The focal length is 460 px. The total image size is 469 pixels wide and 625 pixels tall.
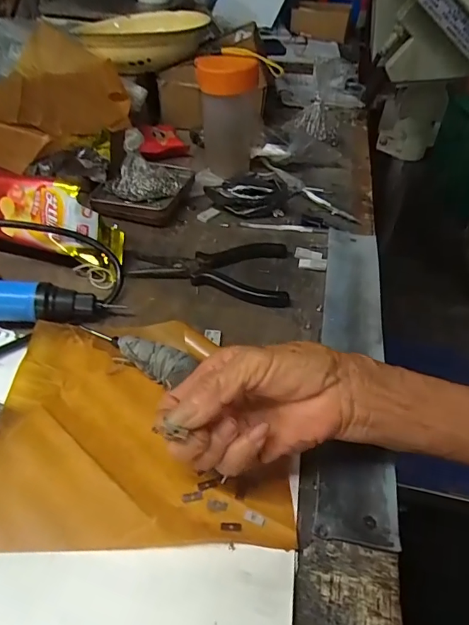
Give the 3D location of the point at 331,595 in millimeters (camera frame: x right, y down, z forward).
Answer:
(54, 158, 258)

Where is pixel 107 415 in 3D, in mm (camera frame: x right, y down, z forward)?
(-93, 75, 337)

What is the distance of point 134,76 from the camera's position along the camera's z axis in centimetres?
73.2

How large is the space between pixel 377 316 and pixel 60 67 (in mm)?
597

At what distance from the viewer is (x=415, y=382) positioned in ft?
0.929

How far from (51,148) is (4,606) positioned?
465mm

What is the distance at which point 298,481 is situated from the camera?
304 mm

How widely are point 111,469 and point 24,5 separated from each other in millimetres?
1570

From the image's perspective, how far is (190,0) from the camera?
1.432m

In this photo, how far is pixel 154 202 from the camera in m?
0.548

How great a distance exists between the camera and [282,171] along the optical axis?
2.104ft

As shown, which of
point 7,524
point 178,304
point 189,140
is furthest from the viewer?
point 189,140

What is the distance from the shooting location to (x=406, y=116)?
0.653 metres

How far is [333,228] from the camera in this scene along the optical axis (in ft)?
1.743

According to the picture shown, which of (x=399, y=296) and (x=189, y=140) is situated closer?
(x=189, y=140)

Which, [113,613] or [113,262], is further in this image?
[113,262]

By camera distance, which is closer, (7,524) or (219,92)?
(7,524)

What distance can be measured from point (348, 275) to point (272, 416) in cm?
23.8

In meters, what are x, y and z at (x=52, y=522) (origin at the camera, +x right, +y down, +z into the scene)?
(-0.109, 0.126, 0.277)

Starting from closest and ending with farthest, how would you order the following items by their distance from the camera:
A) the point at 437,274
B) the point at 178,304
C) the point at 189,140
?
the point at 178,304
the point at 189,140
the point at 437,274

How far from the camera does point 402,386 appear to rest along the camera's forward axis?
27.9cm

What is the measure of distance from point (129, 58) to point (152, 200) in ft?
0.977

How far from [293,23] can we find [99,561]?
6.209ft
